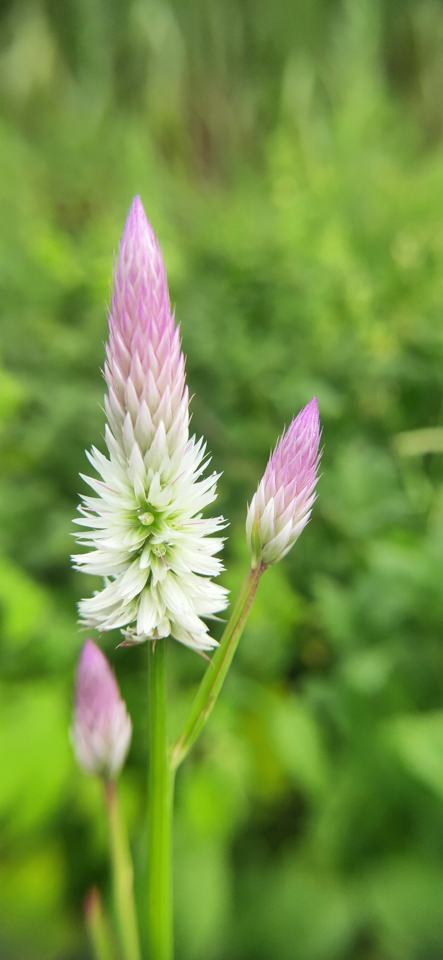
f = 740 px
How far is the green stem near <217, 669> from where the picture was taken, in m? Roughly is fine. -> Maybe 0.11 meters.
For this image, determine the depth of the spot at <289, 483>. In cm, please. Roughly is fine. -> It's about 10 centimeters away.
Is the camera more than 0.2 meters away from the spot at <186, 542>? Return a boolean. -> False
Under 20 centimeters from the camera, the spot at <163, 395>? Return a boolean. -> True
